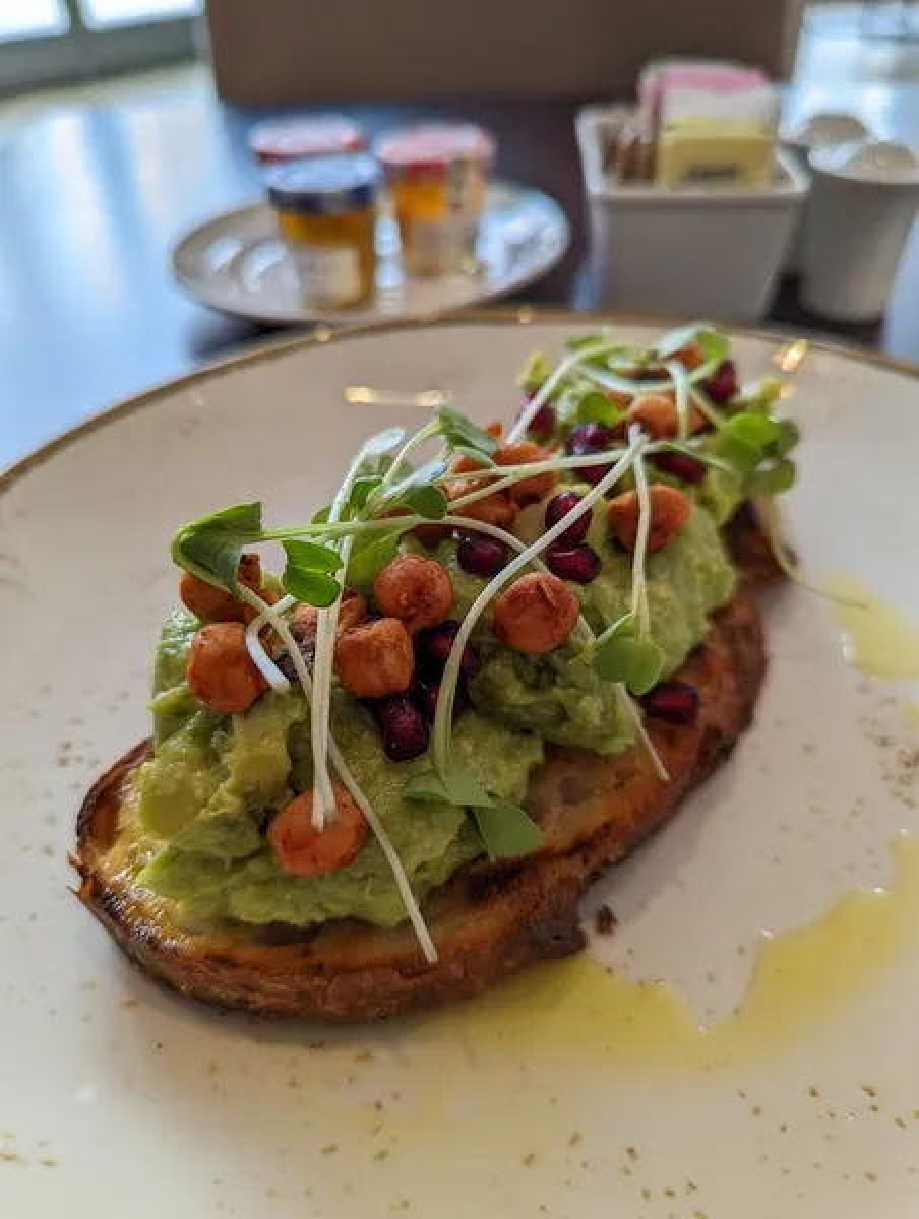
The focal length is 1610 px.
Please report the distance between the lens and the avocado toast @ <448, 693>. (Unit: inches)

8.9 in

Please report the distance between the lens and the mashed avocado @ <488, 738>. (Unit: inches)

9.2 in

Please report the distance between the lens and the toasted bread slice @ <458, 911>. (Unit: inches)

9.4 in

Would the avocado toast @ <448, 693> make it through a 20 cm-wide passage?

yes

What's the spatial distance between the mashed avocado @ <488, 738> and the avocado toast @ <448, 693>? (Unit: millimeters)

11 mm

